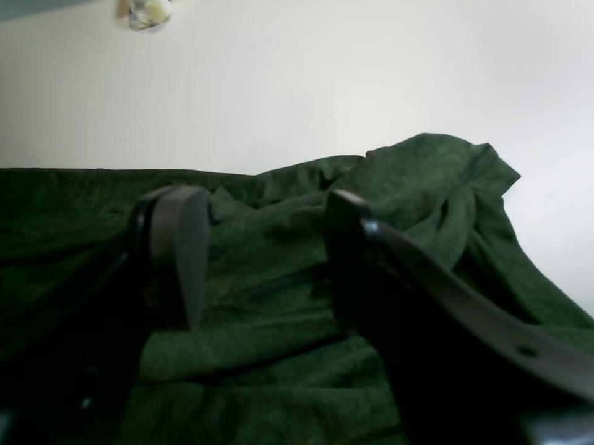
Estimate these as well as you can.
**Question:** What's farther from the viewpoint: pixel (156, 406) or pixel (499, 105)?
**Answer:** pixel (499, 105)

**Question:** What depth would a depth sensor at the camera report for pixel (320, 49)?
**Answer:** around 11.9 inches

**Question:** Let me check the distance from pixel (255, 112) to pixel (318, 39).
**Answer:** around 3.7 inches

